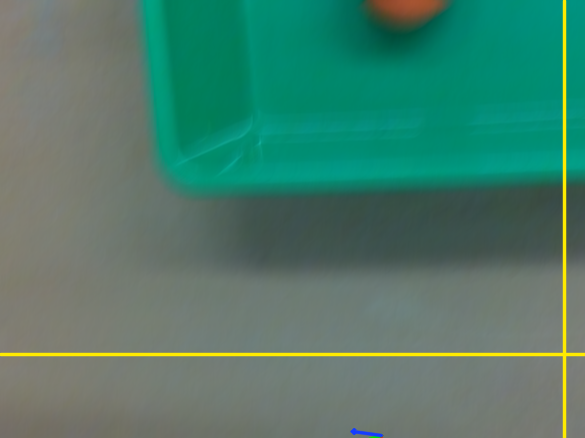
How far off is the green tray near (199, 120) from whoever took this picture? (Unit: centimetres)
I'd estimate 49.0 cm.
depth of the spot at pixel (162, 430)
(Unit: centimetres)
Somewhere near 62.3 cm.
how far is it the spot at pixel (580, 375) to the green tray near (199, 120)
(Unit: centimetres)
About 32.2 cm.
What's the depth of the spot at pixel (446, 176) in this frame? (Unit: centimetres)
Roughly 43.9 cm from the viewpoint.
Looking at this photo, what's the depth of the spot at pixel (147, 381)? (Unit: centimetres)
It's about 61.9 cm away.
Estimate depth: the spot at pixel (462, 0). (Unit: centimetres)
Approximately 54.8 cm.
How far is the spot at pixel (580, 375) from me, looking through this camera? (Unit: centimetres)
Estimated at 57.3 cm.
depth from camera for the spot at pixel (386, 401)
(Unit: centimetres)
Roughly 59.5 cm.
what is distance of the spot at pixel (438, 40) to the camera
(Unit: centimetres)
The spot at pixel (438, 40) sits about 55.4 cm away.
